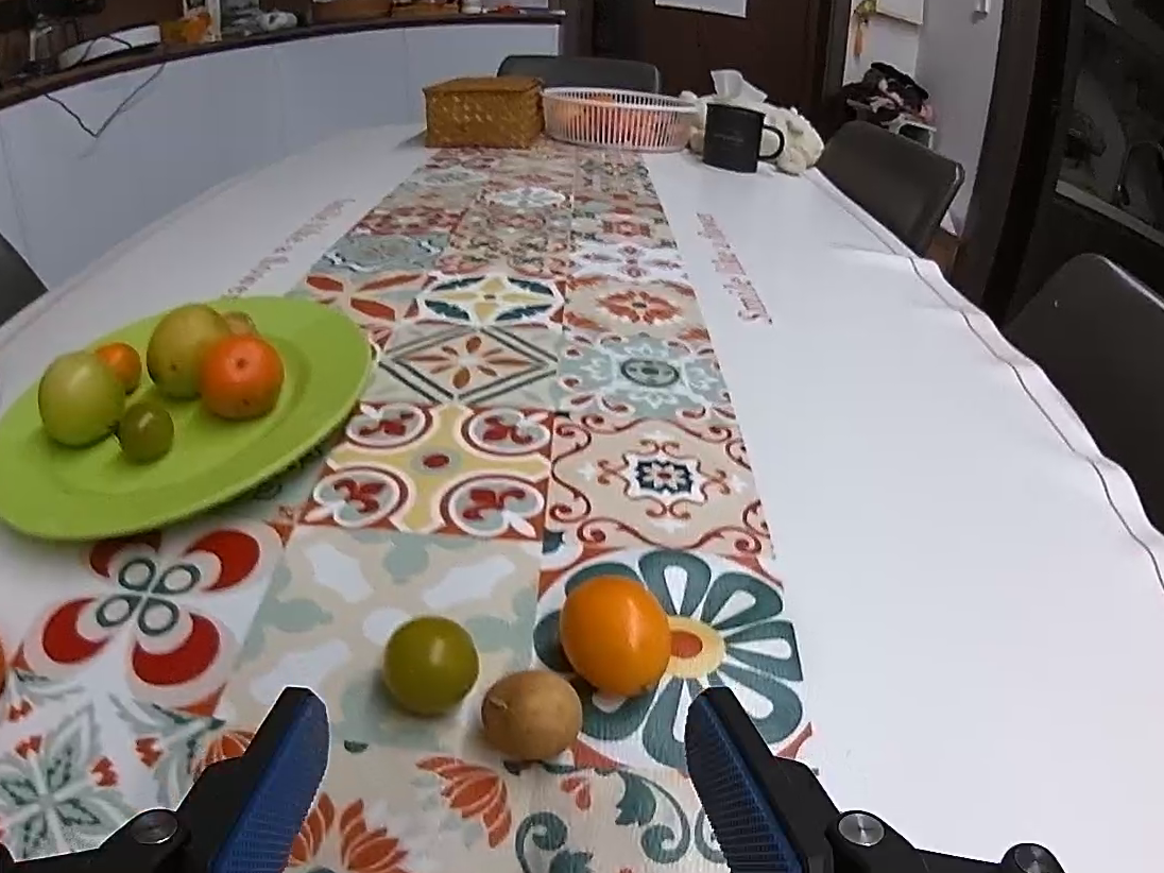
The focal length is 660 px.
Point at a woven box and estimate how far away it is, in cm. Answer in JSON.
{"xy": [482, 112], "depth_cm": 81.5}
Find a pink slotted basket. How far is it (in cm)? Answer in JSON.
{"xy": [620, 112], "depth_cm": 80.8}
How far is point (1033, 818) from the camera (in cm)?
15.0
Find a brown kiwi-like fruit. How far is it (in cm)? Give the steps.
Pixel: (531, 713)
Opposite edges: (480, 716), (582, 716)
Apparent span = 582 − 480 = 102 px
Actual span ≈ 2.8 cm
Depth = focal length × actual span / apparent span = 660 × 2.8 / 102 = 18.1 cm
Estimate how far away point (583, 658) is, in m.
0.187
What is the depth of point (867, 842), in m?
0.067
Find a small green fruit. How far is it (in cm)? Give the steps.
Pixel: (430, 664)
Opposite edges: (430, 616), (430, 717)
Apparent span = 717 − 616 = 101 px
Actual span ≈ 3.0 cm
Depth = focal length × actual span / apparent span = 660 × 3.0 / 101 = 19.6 cm
